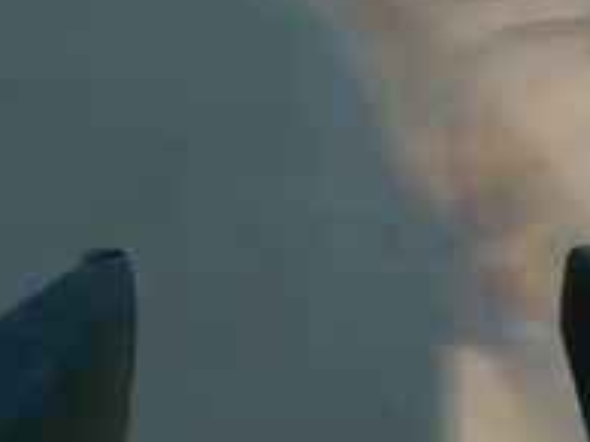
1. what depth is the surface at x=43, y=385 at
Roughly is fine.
Its depth is about 7 cm.
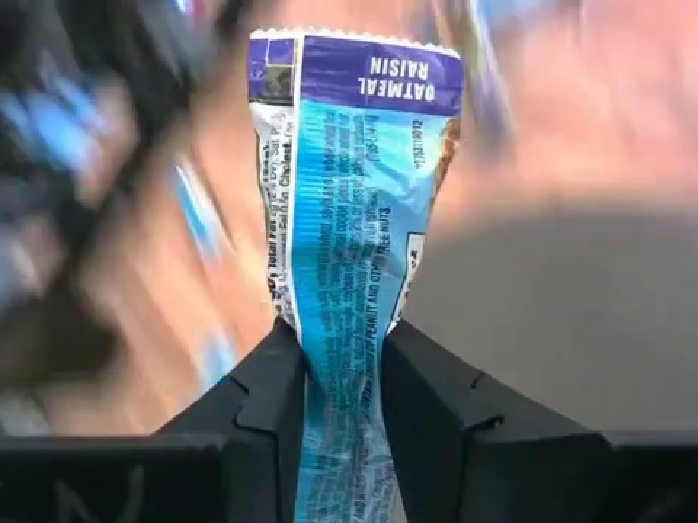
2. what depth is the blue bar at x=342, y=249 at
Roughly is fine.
Its depth is about 9 cm.
